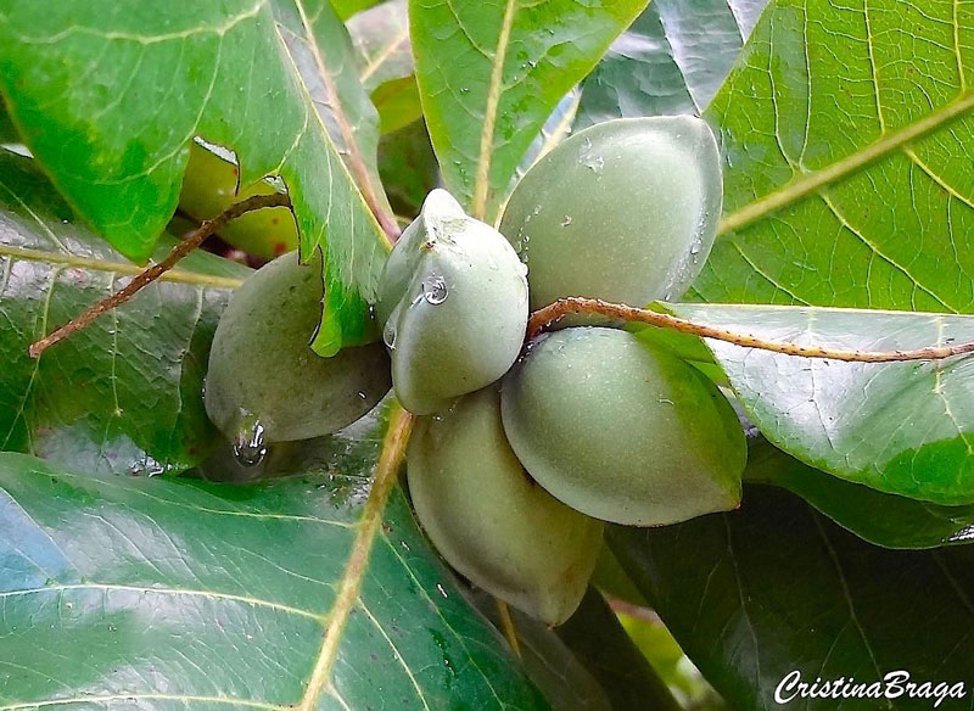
depth reading for the brown branch seen at 157,268 = 333 mm
the cluster of green fruit seen at 502,391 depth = 340 mm
pixel 98,457 observed depth = 362 mm
more distant: pixel 16,477 or pixel 755,61 = pixel 755,61
